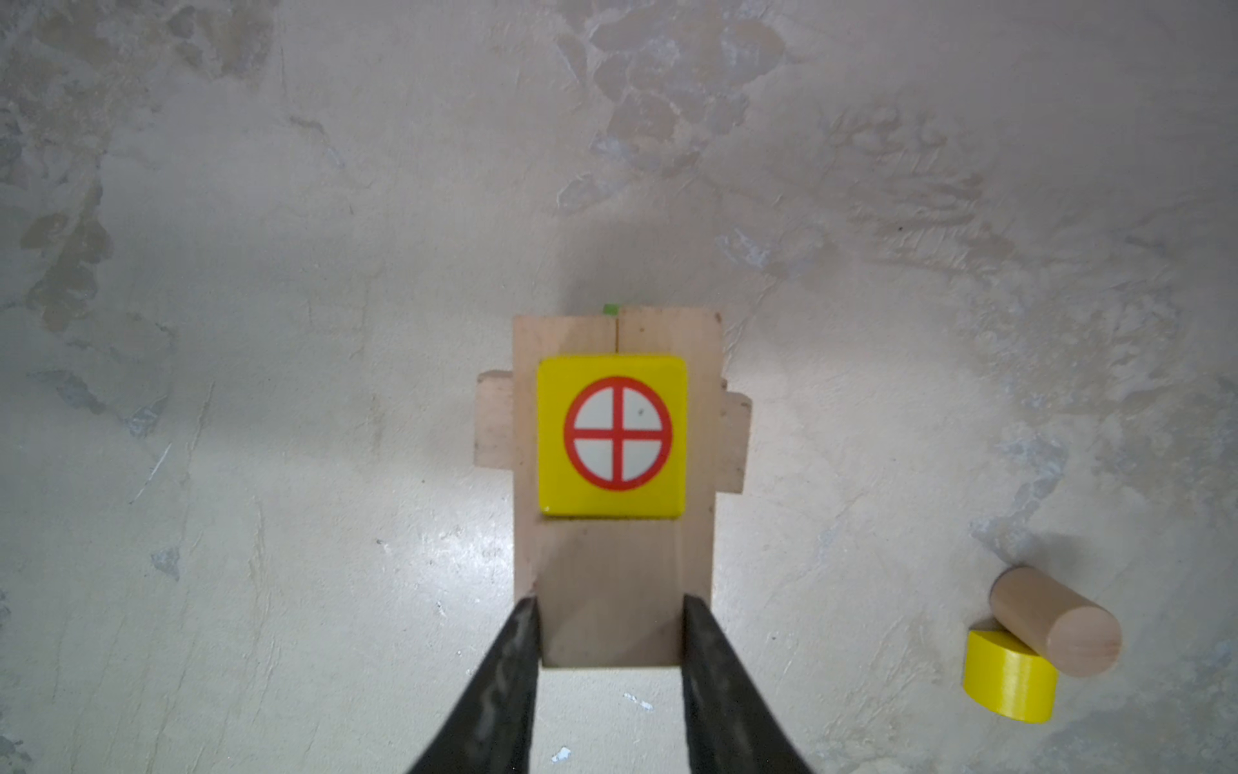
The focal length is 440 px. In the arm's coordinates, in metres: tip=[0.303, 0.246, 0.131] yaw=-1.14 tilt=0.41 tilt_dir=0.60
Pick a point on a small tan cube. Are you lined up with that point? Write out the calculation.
Small tan cube: pixel (609, 576)
Going straight down, the gripper lands at: (607, 630)
Offset right in the picture ≈ 0.000 m
Offset up in the picture ≈ 0.015 m
Picture right, in the arm's axes = (cos(yaw), sin(yaw)) = (cos(-1.14), sin(-1.14)) = (0.418, -0.909)
Picture up, in the arm's axes = (-sin(yaw), cos(yaw)) = (0.909, 0.418)
Move = offset right × picture right + offset up × picture up = 0.000 × (0.418, -0.909) + 0.015 × (0.909, 0.418) = (0.014, 0.006) m
New position = tip + move = (0.303, 0.246) + (0.014, 0.006) = (0.317, 0.252) m
Distance to move = √(0.014² + 0.006²) = 0.015 m
Lined up (within 0.02 m)? 0.015 < 0.02, so yes
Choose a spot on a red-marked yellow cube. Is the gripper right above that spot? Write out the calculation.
Red-marked yellow cube: pixel (612, 436)
Going straight down, the gripper lands at: (607, 630)
Offset right in the picture ≈ 0.002 m
Offset up in the picture ≈ 0.042 m
Picture right, in the arm's axes = (cos(yaw), sin(yaw)) = (cos(-1.14), sin(-1.14)) = (0.418, -0.909)
Picture up, in the arm's axes = (-sin(yaw), cos(yaw)) = (0.909, 0.418)
Move = offset right × picture right + offset up × picture up = 0.002 × (0.418, -0.909) + 0.042 × (0.909, 0.418) = (0.039, 0.016) m
New position = tip + move = (0.303, 0.246) + (0.039, 0.016) = (0.342, 0.262) m
Distance to move = √(0.039² + 0.016²) = 0.042 m
Lined up (within 0.02 m)? 0.042 ≥ 0.02, so no
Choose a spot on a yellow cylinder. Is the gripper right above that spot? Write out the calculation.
Yellow cylinder: pixel (1009, 676)
Going straight down, the gripper lands at: (607, 630)
Offset right in the picture ≈ 0.173 m
Offset up in the picture ≈ -0.079 m
Picture right, in the arm's axes = (cos(yaw), sin(yaw)) = (cos(-1.14), sin(-1.14)) = (0.418, -0.909)
Picture up, in the arm's axes = (-sin(yaw), cos(yaw)) = (0.909, 0.418)
Move = offset right × picture right + offset up × picture up = 0.173 × (0.418, -0.909) + (-0.079) × (0.909, 0.418) = (0.001, -0.190) m
New position = tip + move = (0.303, 0.246) + (0.001, -0.190) = (0.304, 0.056) m
Distance to move = √(0.001² + (-0.190)²) = 0.190 m
Lined up (within 0.02 m)? 0.190 ≥ 0.02, so no
